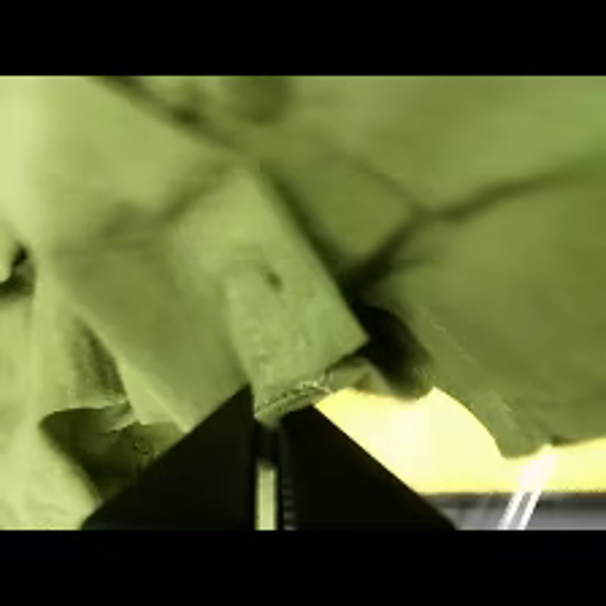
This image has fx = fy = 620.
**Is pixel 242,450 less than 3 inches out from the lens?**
no

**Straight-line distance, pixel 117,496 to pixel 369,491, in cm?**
~4.3 centimetres

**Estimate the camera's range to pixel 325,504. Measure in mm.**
About 99 millimetres from the camera.

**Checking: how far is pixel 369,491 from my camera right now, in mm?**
It's 101 millimetres away.

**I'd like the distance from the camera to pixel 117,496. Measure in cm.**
About 10.7 centimetres.

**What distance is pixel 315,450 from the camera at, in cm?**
Maybe 11.6 centimetres.

